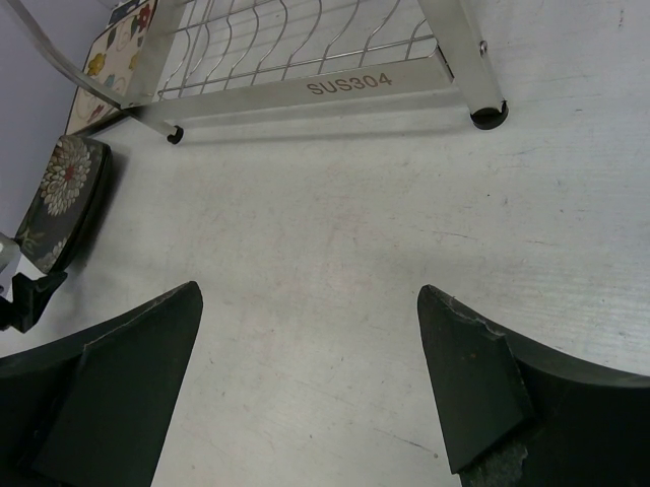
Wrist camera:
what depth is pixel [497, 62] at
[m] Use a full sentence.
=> Seen from the camera, pixel [497, 62] lies at a depth of 0.276 m.
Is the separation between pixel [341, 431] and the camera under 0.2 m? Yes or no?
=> No.
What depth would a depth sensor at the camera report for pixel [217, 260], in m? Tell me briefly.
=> Pixel [217, 260] is at a depth of 0.388 m.
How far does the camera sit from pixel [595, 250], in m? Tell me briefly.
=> The camera's distance to pixel [595, 250] comes out to 0.213 m.
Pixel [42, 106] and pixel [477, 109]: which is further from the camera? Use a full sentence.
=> Of pixel [42, 106] and pixel [477, 109], the more remote from the camera is pixel [42, 106].
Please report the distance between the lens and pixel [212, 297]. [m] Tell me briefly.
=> Pixel [212, 297] is at a depth of 0.377 m.
